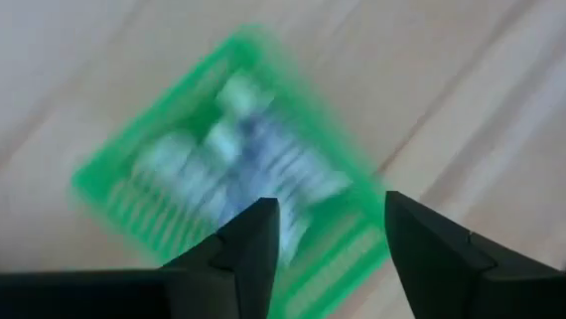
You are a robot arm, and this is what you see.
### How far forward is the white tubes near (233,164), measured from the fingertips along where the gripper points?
9.1 centimeters

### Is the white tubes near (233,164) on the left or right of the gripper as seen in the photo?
left

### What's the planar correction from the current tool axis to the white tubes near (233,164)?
5.3 centimeters to the left, 2.5 centimeters down

